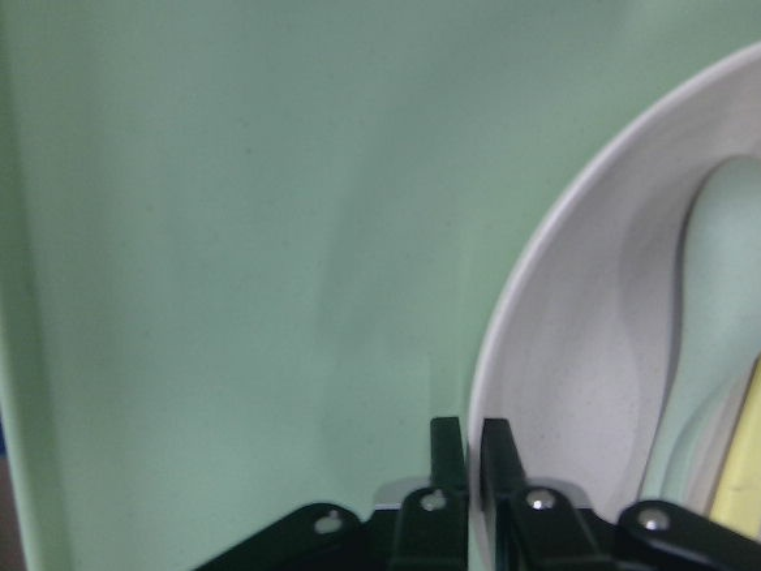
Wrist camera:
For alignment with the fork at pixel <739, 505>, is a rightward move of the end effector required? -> Yes
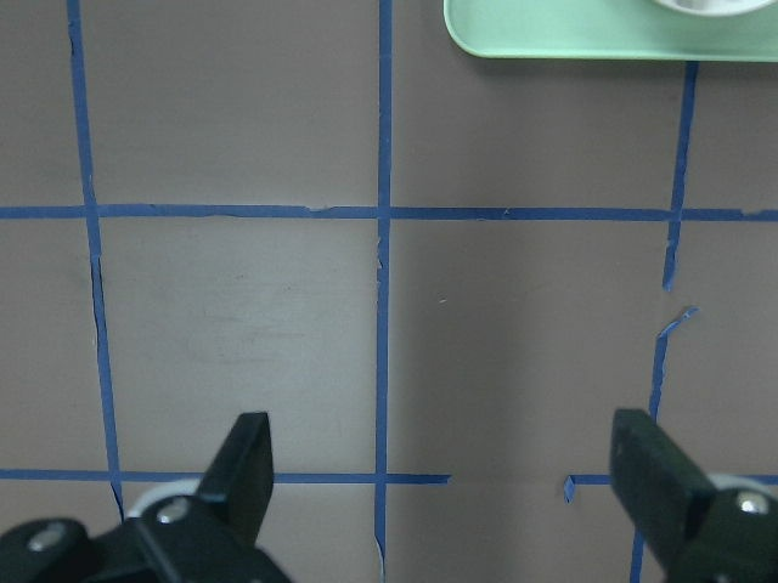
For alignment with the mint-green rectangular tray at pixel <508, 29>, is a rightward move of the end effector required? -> Yes
